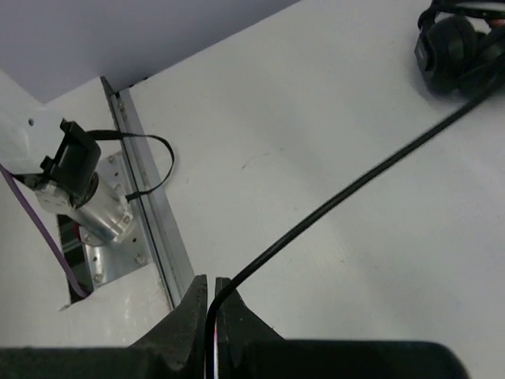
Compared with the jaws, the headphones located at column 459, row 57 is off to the right.
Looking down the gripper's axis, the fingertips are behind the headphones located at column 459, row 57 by 0.32 m.
